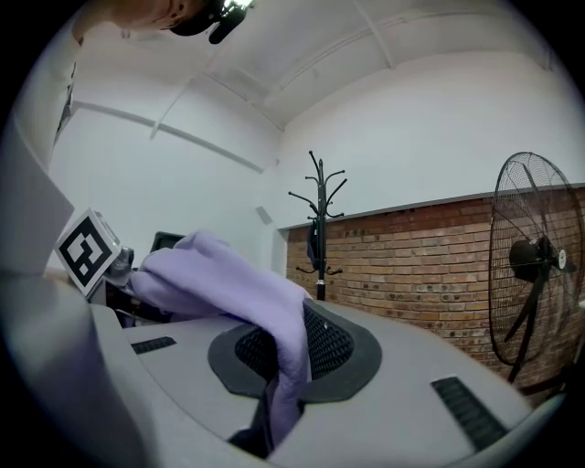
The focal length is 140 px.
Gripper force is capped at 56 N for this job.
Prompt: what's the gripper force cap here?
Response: 56 N

Prompt: Identify whichever of the surface at [311, 250] and the surface at [218, 134] lies farther from the camera.
Response: That would be the surface at [218, 134].

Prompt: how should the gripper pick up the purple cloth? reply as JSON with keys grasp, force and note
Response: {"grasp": "pinch a raised fold", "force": "light", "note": "lift slowly so it doesn't snag or drag other things along"}

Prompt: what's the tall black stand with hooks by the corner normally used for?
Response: Hanging coats and hats

Prompt: Is the coat rack at [318, 219] less than 500mm out from the lens?
Response: no

Prompt: Find the distance between the coat rack at [318, 219] and the surface at [270, 248]. Use mm.
Response: Roughly 819mm.

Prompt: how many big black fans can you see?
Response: There is one big black fan.

